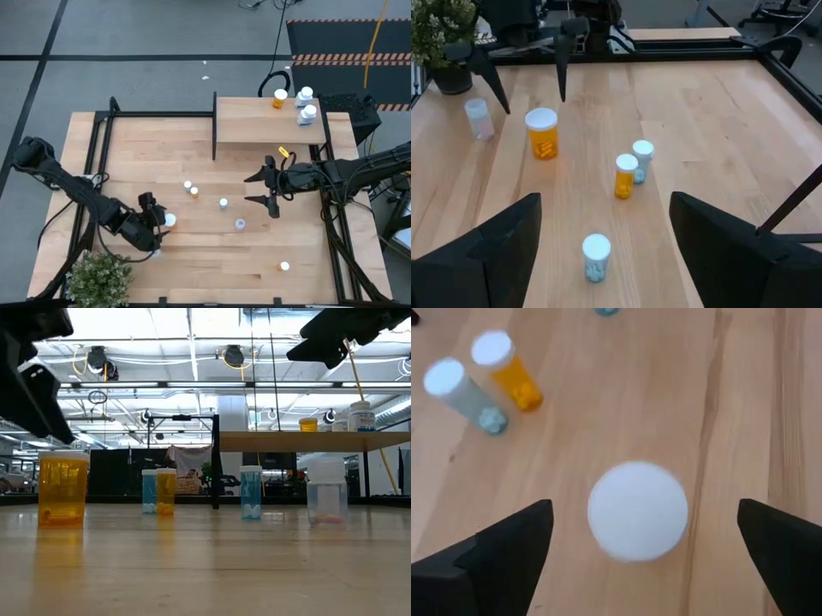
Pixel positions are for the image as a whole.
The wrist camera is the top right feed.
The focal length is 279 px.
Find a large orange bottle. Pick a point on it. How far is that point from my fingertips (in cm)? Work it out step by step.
Where the fingertips would meet: pixel (605, 203), depth ~ 10.9 cm
Large orange bottle: pixel (541, 132), depth ~ 37.8 cm
Ahead = object depth - fingertip depth = 37.8 - 10.9 = 26.9 cm
Right of the fingertips ~ -6.1 cm
Down from the fingertips ~ -4.9 cm
Distance = sqrt(ahead**2 + right**2 + down**2) = sqrt(26.9**2 + (-6.1)**2 + (-4.9)**2) = 28.0 cm
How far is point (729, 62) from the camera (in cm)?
61.3
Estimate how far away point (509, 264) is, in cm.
7.2
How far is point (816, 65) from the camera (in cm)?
225.3
